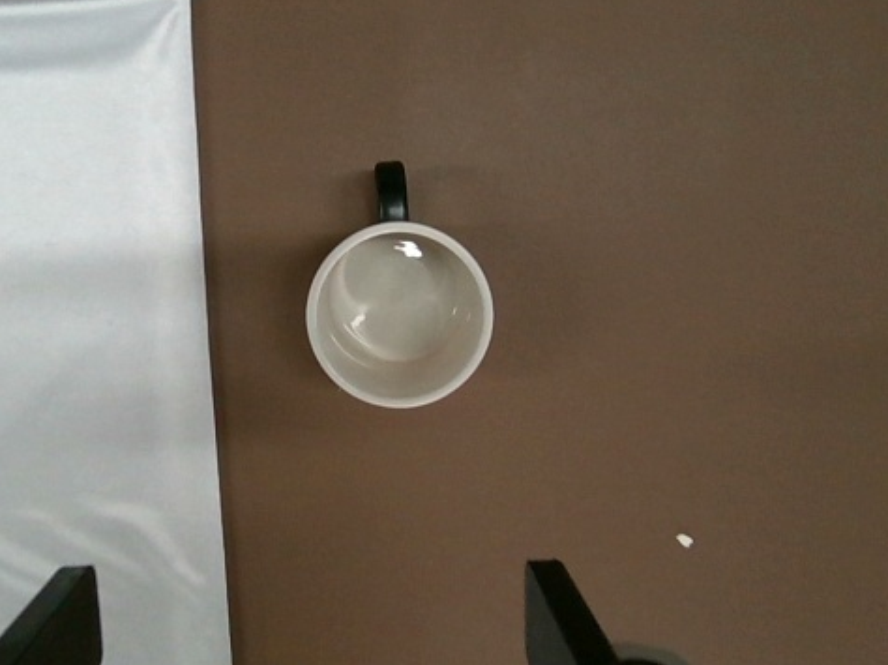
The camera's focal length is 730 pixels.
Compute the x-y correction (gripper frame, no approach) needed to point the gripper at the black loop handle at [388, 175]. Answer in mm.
28 millimeters right, 107 millimeters up

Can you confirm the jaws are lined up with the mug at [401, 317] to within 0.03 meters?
no

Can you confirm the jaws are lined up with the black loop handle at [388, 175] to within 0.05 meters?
no

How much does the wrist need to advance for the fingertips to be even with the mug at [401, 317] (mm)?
293 millimeters

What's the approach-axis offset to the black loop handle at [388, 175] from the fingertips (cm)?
26.0 centimeters

